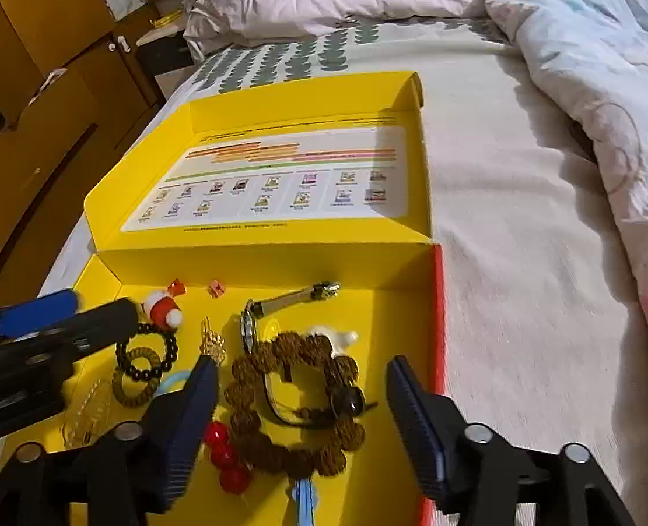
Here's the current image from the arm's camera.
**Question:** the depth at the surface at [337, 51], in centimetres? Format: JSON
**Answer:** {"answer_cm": 54.9}

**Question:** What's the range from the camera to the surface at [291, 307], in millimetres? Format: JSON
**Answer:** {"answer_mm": 286}

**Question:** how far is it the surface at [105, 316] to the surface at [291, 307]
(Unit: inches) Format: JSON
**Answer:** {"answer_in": 6.6}

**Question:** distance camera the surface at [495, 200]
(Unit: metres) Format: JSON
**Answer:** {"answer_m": 0.307}

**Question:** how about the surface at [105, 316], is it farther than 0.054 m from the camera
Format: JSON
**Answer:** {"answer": true}

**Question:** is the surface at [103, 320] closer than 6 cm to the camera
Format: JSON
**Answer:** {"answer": false}

